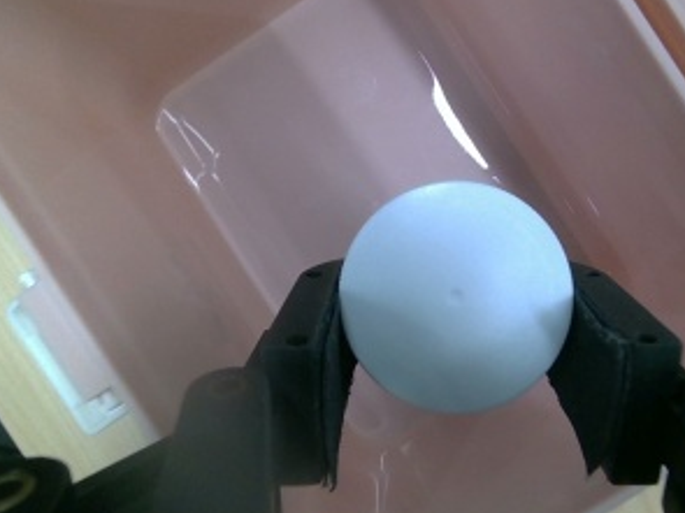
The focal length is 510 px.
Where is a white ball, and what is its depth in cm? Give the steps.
Pixel: (456, 288)
Endpoints: (340, 297), (572, 297)
Apparent span = 572 - 340 = 232 px
True span ≈ 3.8 cm
Distance = focal length * true span / apparent span = 510 * 3.8 / 232 = 8.4 cm
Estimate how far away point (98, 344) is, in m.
0.127
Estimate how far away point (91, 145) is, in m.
0.186
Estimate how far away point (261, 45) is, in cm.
24.6
